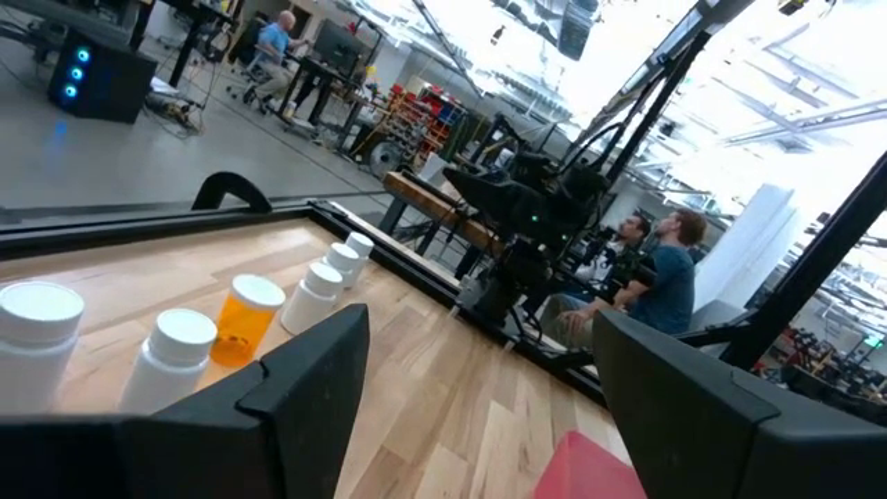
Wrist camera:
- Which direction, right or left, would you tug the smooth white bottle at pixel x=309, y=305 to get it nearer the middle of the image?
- right
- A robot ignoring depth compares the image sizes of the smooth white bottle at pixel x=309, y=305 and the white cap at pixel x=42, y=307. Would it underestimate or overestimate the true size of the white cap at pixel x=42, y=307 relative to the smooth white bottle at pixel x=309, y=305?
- overestimate
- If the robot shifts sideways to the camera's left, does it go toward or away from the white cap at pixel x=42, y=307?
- toward
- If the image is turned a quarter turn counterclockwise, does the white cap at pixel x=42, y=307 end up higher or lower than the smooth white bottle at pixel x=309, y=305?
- lower
